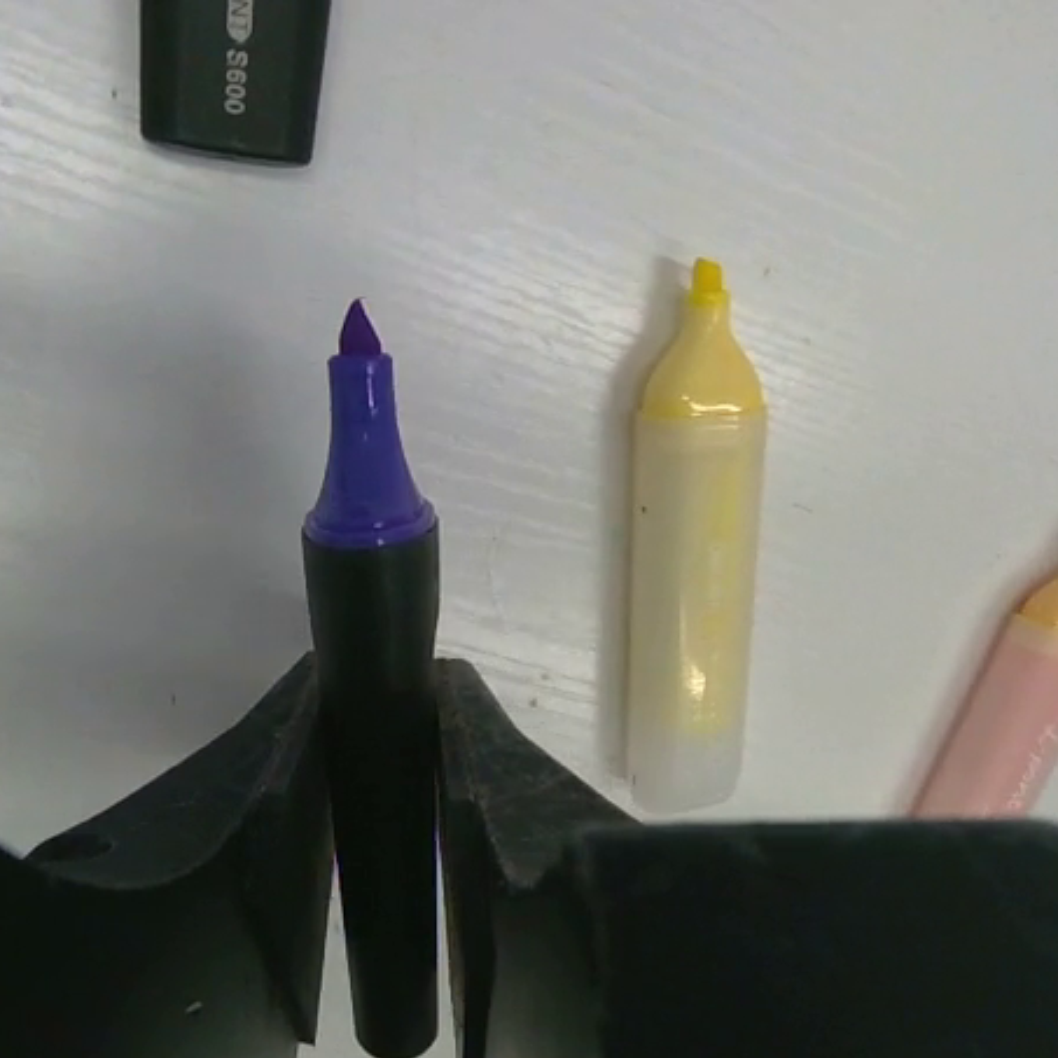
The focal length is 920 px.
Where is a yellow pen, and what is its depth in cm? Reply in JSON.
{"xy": [701, 419], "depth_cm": 15.4}
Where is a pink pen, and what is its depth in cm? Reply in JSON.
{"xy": [1054, 652], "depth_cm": 19.3}
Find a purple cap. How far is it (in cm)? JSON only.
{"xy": [367, 507], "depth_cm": 10.4}
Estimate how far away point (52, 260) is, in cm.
13.1
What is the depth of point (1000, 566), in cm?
19.6
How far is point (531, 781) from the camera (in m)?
0.092
